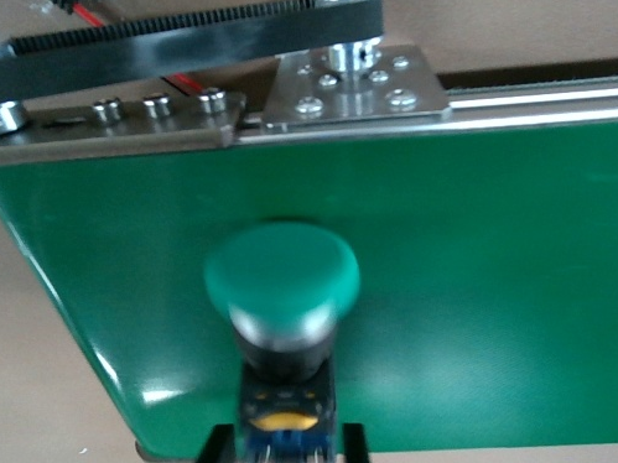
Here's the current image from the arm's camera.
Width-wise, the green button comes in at 4.3 centimeters.
